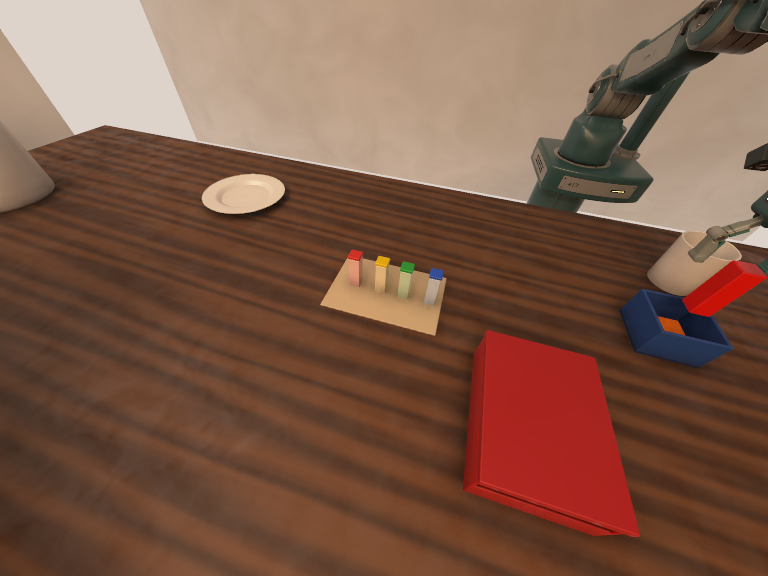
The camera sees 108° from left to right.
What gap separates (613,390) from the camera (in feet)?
1.396

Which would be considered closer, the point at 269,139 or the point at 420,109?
the point at 420,109

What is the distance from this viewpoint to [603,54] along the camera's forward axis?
1649 mm

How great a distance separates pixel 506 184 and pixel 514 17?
3.343 ft

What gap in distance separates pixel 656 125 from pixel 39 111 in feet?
12.436

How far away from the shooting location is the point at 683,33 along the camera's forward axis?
0.506 meters

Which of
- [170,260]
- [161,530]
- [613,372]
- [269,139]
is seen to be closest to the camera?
[161,530]

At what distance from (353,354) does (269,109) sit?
274.3cm

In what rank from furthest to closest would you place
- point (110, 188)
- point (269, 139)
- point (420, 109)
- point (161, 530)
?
point (269, 139), point (420, 109), point (110, 188), point (161, 530)

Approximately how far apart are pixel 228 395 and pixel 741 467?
0.683 metres

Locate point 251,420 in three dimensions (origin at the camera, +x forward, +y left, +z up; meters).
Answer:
(0.371, 0.175, -0.175)

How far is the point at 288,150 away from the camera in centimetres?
264.8

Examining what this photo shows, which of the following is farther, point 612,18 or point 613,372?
point 612,18

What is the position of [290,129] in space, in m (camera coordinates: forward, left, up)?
(2.500, 0.831, 1.408)

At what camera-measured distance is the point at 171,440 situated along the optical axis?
13.79 inches

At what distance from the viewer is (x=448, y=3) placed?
5.516 feet

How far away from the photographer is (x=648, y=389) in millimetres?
430

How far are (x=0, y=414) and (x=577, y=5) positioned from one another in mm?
2603

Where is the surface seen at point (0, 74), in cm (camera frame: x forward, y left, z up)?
(150.2, 204.7, 114.0)

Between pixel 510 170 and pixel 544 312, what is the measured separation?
2088mm

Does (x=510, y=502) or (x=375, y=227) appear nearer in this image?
(x=510, y=502)

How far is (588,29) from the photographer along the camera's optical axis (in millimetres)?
1598

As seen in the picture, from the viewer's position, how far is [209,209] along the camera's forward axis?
0.692m
